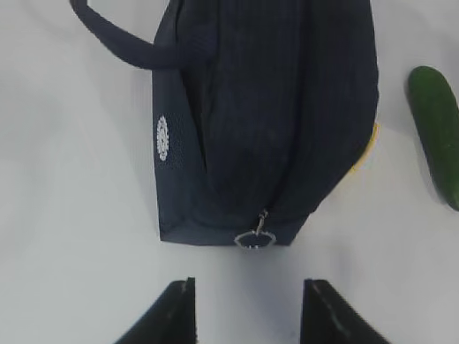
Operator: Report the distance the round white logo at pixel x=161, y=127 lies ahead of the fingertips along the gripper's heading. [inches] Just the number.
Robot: 9.0
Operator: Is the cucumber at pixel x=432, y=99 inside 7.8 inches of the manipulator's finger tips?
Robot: No.
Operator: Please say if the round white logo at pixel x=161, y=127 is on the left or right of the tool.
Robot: left
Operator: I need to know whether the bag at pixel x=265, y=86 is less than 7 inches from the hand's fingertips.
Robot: Yes.
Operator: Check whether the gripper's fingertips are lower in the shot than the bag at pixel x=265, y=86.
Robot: Yes.
